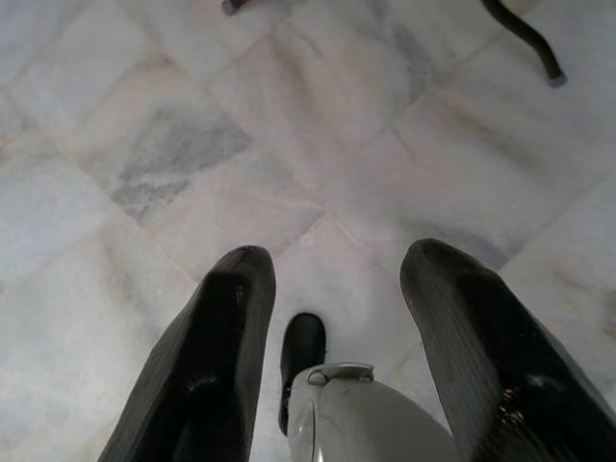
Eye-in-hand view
[request] Could you tell me how far apart the spot at <434, 89> and the spot at <404, 222> really are?
[reply] roughly 25.8 centimeters
[request] Are the camera and the spot at <487, 215> separated by more than 37 centimeters?
[reply] Yep
[request] Find the distance between the spot at <556, 229> and the spot at <256, 232>.
[reply] The distance is about 53.3 centimeters.
